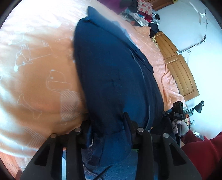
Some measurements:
Q1. Which object lies further away from the lens, the dark blue garment at 111,69 or the orange bedspread at 38,77?
[A] the orange bedspread
[B] the dark blue garment
A1. B

Q2. Tell me the distance from the viewpoint to pixel 181,67.
[A] 693.2 cm
[B] 366.3 cm
[C] 193.6 cm
[D] 102.3 cm
A2. D

Q3. Does the camera see pixel 57,68 from a shorter distance than pixel 93,71?
[A] Yes
[B] No
A3. A

Q4. How much greater is the camera distance to pixel 84,43 than to pixel 39,113?
[A] 7.8 cm
[B] 11.2 cm
A4. A

